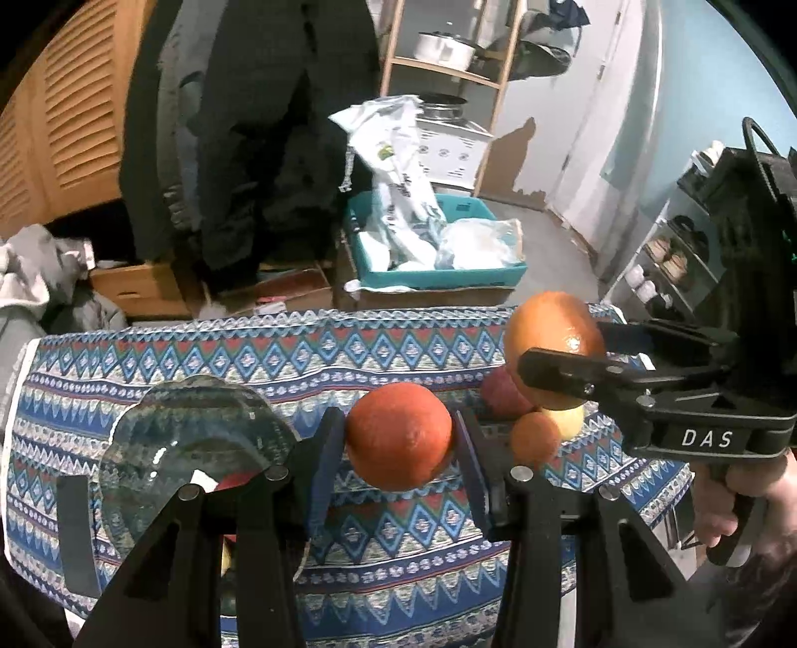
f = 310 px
Grasp planning: width of the small reddish-orange round fruit located at 399,426? Use a full sentence.
To grasp the small reddish-orange round fruit located at 399,426, the gripper must open about 4.0 centimetres.

What is the distance between the camera and the small reddish-orange round fruit located at 399,426? Use a full sentence.
The photo places the small reddish-orange round fruit located at 399,426 at a depth of 10.6 centimetres.

